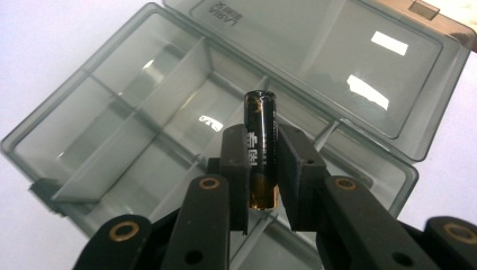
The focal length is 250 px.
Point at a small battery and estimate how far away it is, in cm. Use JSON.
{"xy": [260, 106], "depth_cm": 9.2}
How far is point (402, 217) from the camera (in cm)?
15.8
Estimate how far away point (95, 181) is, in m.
0.148
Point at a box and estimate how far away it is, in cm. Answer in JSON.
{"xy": [111, 147], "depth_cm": 14.3}
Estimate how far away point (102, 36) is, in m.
0.209
